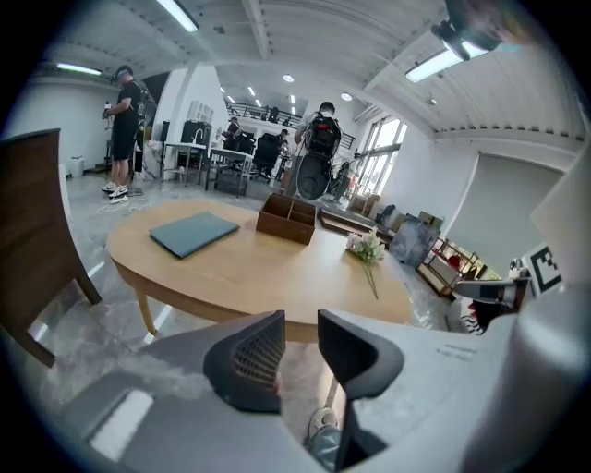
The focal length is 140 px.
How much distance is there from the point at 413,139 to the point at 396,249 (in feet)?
10.24

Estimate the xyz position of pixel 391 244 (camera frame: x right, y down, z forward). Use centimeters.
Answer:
(166.4, 5.4, 235.5)

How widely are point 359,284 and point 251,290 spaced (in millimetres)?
290

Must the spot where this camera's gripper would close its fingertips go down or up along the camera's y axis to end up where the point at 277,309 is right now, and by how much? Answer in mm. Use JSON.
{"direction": "down", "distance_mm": 65}

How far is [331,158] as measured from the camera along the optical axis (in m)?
1.21

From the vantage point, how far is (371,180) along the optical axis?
4571mm

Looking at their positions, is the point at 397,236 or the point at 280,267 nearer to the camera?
the point at 280,267

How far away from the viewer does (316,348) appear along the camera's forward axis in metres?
0.57

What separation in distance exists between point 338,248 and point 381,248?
171 mm

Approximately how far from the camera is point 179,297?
18.5 centimetres

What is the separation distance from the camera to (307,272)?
353 mm

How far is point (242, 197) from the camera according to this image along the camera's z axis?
242.1cm

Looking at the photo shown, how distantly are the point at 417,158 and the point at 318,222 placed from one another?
3.00m

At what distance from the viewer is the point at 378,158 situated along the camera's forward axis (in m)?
4.34

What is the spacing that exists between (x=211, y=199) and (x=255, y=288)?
219.9cm

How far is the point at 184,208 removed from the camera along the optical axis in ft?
1.38

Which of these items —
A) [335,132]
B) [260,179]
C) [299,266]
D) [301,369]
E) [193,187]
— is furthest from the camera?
[260,179]

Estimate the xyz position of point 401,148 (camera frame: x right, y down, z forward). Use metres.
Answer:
(2.811, -2.671, 3.061)

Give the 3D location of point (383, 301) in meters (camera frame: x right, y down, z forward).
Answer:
(0.219, 0.164, 0.332)

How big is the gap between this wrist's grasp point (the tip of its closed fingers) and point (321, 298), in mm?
189

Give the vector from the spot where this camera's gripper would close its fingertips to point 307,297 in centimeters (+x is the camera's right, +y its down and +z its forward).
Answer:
(0.1, 6.2, 16.3)

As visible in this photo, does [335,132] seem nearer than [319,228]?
Yes

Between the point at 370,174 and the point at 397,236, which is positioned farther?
the point at 370,174

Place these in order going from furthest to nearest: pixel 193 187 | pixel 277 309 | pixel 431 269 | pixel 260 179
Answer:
pixel 260 179 → pixel 193 187 → pixel 431 269 → pixel 277 309

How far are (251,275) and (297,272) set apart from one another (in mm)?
113

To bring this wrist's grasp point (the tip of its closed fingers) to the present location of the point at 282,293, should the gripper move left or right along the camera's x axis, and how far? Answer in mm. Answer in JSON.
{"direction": "left", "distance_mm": 49}

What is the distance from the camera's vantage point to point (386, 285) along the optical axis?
15.96 inches
